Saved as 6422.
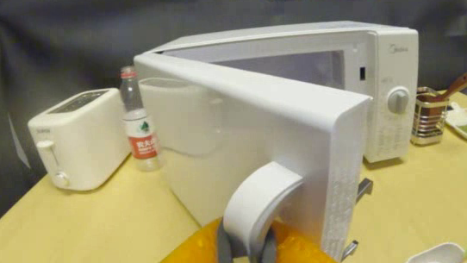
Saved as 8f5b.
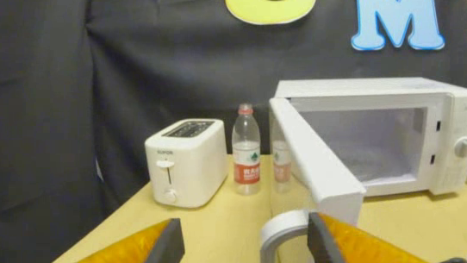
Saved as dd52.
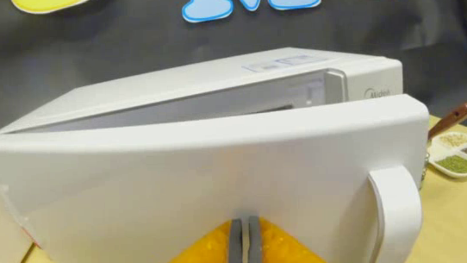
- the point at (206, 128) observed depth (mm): 141
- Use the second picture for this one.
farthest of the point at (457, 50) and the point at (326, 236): point at (457, 50)
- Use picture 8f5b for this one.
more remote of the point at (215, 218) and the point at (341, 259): point at (215, 218)
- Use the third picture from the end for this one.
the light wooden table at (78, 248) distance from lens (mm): 348
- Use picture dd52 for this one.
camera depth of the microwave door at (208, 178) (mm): 142
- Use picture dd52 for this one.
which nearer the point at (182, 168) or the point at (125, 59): point at (182, 168)
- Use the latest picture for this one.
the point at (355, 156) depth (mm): 138
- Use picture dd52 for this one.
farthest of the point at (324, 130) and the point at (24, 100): point at (24, 100)
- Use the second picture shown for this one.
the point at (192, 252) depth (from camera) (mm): 450
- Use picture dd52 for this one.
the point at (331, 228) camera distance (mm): 158
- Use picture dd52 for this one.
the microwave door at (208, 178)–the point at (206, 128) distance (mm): 30
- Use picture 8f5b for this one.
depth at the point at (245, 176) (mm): 645
